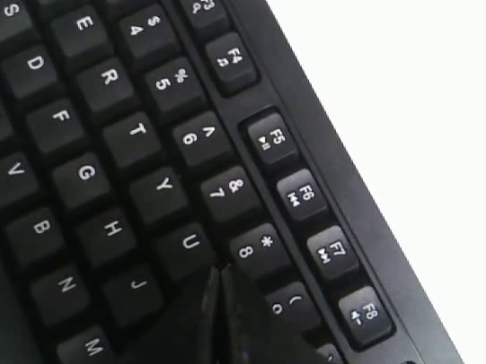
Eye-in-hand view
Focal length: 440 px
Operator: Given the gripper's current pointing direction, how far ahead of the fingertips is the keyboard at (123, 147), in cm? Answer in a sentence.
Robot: Moving straight along its axis, the tool tip reaches the level of the keyboard at (123, 147) after 3.0 cm.
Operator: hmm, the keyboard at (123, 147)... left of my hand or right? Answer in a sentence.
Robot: With respect to the fingers, the keyboard at (123, 147) is located on the left.
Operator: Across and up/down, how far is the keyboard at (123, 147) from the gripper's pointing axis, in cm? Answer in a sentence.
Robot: To center the keyboard at (123, 147) on the tool axis, the gripper moves 2.8 cm to the left and 4.1 cm up.
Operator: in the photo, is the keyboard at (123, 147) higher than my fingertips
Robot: Yes.
